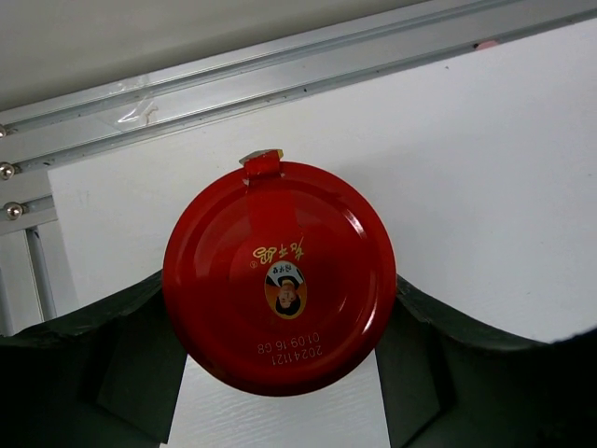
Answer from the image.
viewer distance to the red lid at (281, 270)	4.0in.
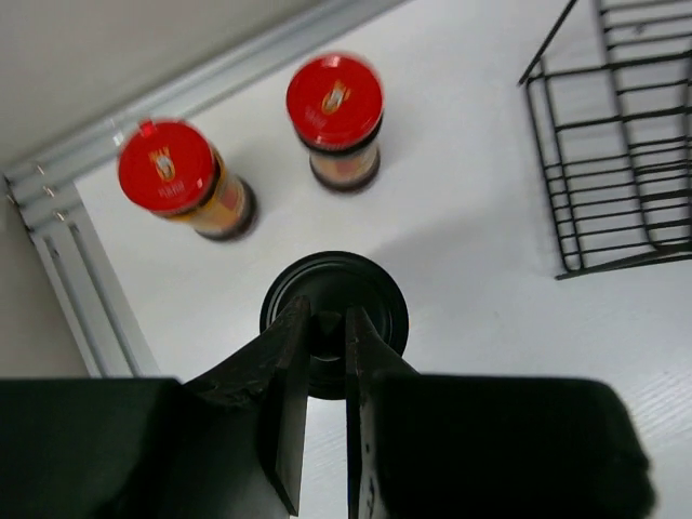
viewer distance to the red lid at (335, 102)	11.1in.
